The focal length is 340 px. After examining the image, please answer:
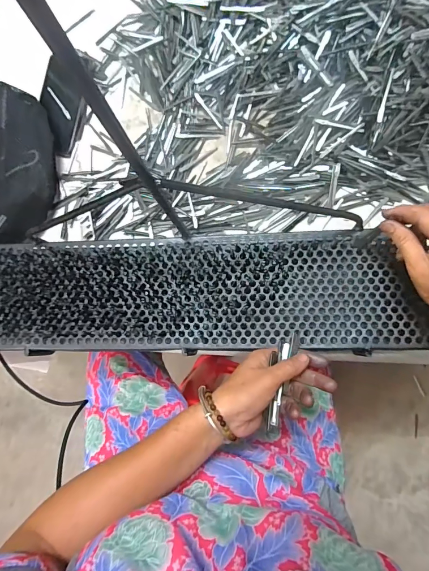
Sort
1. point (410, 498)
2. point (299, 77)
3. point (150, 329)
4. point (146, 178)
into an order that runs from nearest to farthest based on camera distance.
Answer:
1. point (146, 178)
2. point (150, 329)
3. point (299, 77)
4. point (410, 498)

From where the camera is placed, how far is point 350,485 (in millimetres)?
977

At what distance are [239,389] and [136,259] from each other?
216mm

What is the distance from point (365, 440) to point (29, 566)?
97.3cm

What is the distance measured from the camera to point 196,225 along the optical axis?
1.648 ft

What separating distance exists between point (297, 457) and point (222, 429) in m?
0.202

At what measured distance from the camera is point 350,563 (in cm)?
26.7

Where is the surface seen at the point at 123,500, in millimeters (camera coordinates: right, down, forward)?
(-89, 210, 332)

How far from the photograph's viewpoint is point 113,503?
1.079 ft

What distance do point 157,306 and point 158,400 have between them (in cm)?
20.2

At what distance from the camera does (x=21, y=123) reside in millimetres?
545

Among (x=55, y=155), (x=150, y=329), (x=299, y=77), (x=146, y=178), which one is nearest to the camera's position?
(x=146, y=178)

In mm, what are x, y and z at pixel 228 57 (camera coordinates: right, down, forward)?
(22, -362, 551)

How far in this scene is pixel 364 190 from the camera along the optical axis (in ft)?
1.609

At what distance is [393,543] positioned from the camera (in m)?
0.961

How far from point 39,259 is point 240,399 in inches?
12.68

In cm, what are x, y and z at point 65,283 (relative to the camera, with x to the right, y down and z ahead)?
(-19.4, -0.2, 45.2)

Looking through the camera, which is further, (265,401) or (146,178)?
(265,401)

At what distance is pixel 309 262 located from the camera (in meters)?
0.426

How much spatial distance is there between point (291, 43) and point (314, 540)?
0.607 metres

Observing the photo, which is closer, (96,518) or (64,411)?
(96,518)

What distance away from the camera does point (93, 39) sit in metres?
0.595

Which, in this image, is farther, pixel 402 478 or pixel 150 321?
pixel 402 478
